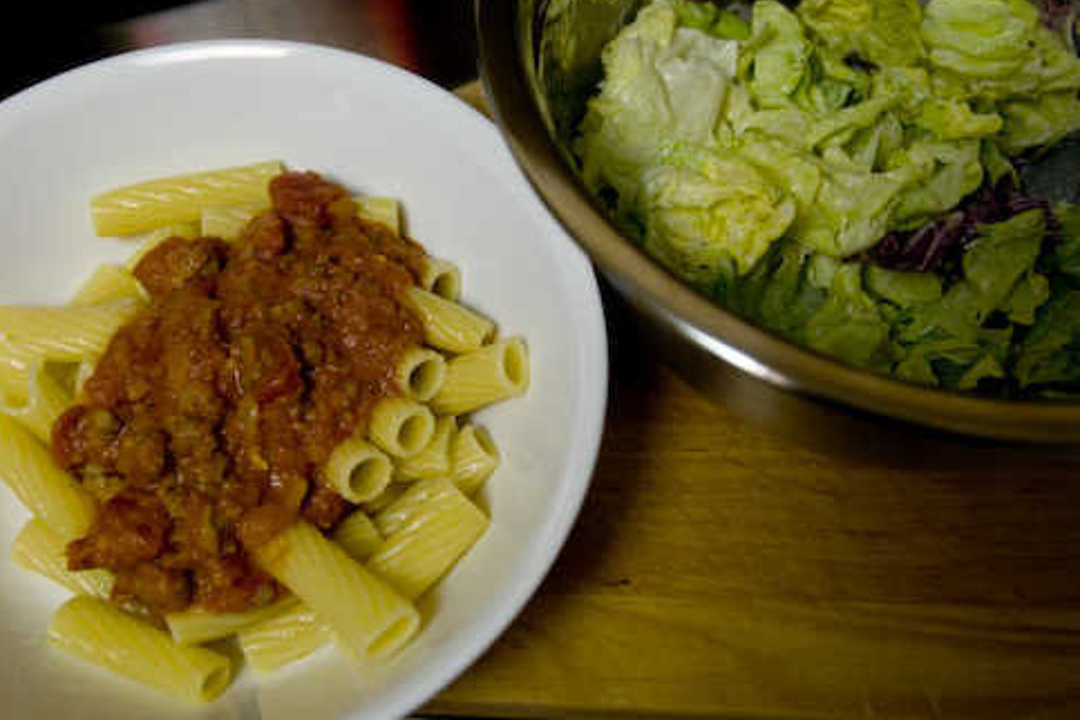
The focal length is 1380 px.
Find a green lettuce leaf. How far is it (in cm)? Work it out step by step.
Location: (864, 21)
Endpoints: (801, 1), (922, 45)
Size in pixels = sqrt((922 - 801)^2 + (45 - 1)^2) = 129 px
Physical size: about 3.6 cm
Depth = focal length * physical size / size in pixels = 1380 * 3.6 / 129 = 38.5 cm
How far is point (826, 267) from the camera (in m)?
0.366
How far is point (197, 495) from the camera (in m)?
0.317
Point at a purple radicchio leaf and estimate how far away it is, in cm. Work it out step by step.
Location: (958, 229)
Endpoints: (875, 262), (1043, 200)
Size in pixels = sqrt((1043 - 875)^2 + (262 - 200)^2) = 179 px
Physical size: about 4.7 cm
Depth = focal length * physical size / size in pixels = 1380 * 4.7 / 179 = 36.2 cm
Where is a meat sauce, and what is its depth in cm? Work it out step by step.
Location: (235, 396)
Endpoints: (115, 598), (352, 204)
Size in pixels = sqrt((352 - 115)^2 + (598 - 204)^2) = 460 px
Physical size: about 10.9 cm
Depth = focal length * physical size / size in pixels = 1380 * 10.9 / 460 = 32.7 cm
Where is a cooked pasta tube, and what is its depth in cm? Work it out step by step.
Location: (177, 197)
Endpoints: (90, 218), (280, 171)
Size in pixels = sqrt((280 - 90)^2 + (218 - 171)^2) = 196 px
Physical size: about 5.2 cm
Depth = focal length * physical size / size in pixels = 1380 * 5.2 / 196 = 36.6 cm
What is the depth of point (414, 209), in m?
0.367
